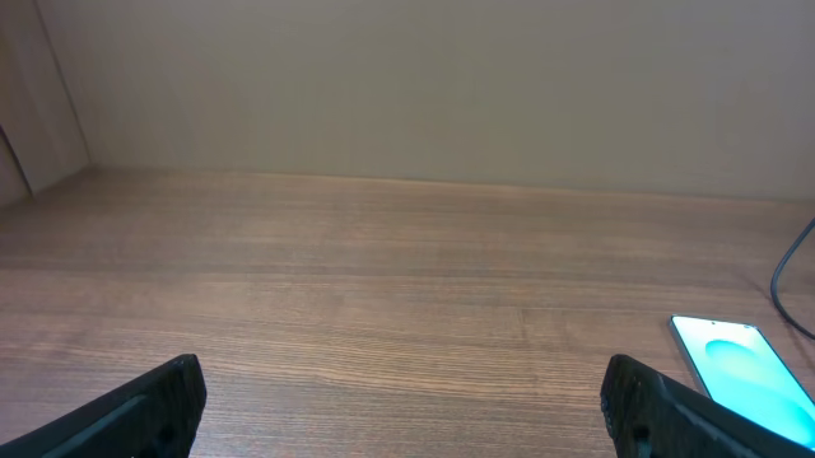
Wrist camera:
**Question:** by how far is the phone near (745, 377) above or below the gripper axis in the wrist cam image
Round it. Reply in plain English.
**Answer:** 16 cm down in the tool frame.

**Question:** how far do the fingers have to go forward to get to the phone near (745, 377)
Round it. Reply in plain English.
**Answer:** Roughly 16 cm ahead of the tips.

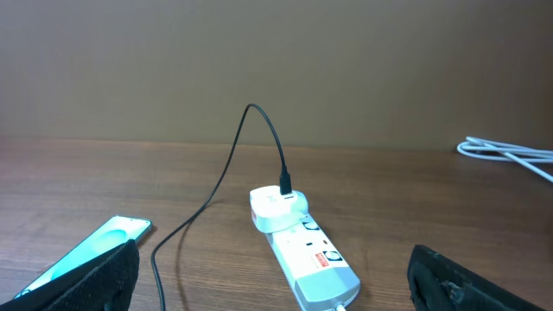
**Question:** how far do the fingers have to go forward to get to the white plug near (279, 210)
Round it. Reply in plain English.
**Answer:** Roughly 21 cm ahead of the tips.

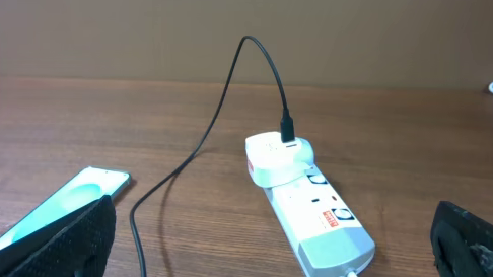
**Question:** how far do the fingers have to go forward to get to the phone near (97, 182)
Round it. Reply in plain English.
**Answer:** Roughly 23 cm ahead of the tips.

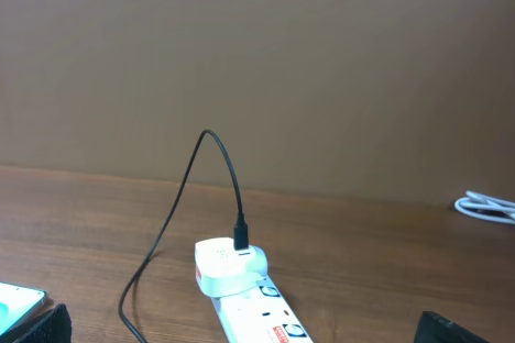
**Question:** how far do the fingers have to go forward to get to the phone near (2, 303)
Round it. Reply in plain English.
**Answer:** Roughly 20 cm ahead of the tips.

